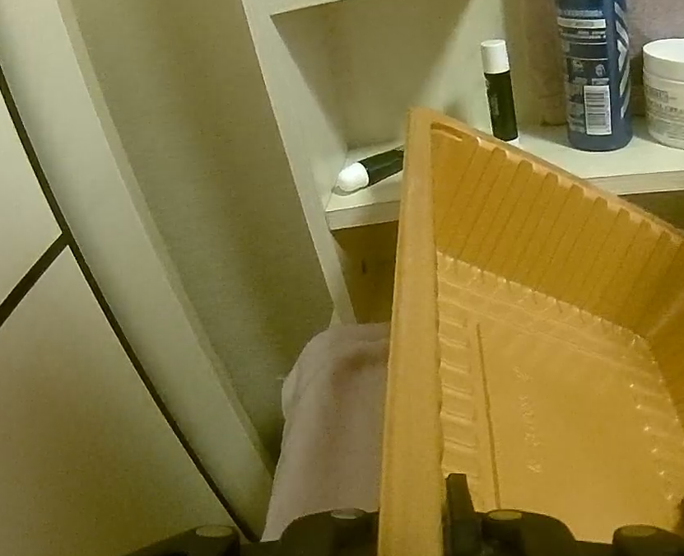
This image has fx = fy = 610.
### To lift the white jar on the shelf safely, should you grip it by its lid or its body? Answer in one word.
Body

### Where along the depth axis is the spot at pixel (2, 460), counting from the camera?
around 34.5 cm

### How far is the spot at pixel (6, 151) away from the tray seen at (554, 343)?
around 37.6 cm

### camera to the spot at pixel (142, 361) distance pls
around 51.8 cm

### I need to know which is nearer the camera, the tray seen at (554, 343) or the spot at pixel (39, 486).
the tray seen at (554, 343)

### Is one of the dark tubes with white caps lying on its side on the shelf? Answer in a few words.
Yes, one is lying down

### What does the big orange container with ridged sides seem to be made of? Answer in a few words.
Thin moulded plastic

